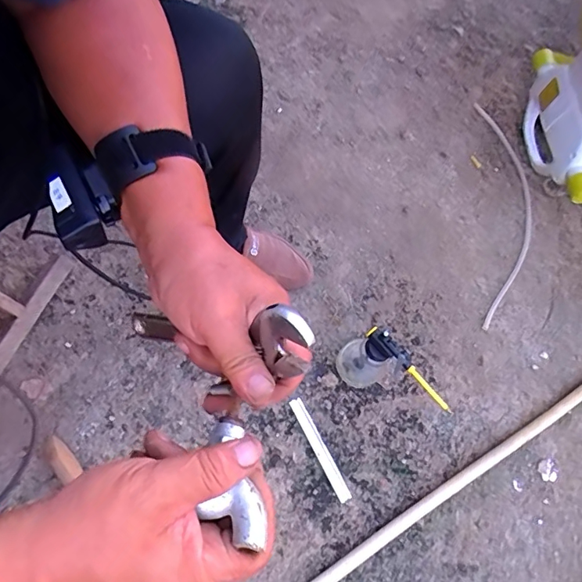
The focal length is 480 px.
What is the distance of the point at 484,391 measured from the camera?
0.86m

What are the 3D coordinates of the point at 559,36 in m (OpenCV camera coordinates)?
(0.800, -0.758, 1.424)

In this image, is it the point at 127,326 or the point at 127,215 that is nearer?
the point at 127,215

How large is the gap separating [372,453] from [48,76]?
693 millimetres

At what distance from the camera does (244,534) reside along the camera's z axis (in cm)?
25.3

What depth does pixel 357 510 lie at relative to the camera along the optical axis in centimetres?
75.6

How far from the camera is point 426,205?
3.478 feet

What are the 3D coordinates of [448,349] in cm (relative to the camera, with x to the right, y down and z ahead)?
(29.5, 10.9, 89.4)

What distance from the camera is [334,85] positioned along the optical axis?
1204 mm

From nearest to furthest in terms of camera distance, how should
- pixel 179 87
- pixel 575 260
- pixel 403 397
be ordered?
pixel 179 87, pixel 403 397, pixel 575 260

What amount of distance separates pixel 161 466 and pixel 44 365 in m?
0.62

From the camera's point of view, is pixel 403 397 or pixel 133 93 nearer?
pixel 133 93

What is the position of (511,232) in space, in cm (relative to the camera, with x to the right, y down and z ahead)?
(47.5, -12.6, 103.1)

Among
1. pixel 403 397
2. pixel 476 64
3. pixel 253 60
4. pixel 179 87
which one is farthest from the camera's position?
pixel 476 64

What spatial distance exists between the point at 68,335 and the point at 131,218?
21.13 inches

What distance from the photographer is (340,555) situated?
722 millimetres

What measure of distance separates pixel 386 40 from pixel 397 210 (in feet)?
2.03

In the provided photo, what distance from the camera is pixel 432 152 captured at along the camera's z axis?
114.7 cm

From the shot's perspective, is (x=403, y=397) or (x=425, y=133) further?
(x=425, y=133)

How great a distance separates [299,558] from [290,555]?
0.01 m

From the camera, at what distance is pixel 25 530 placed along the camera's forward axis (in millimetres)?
230

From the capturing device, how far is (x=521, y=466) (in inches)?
31.84

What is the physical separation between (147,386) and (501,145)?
3.240 feet
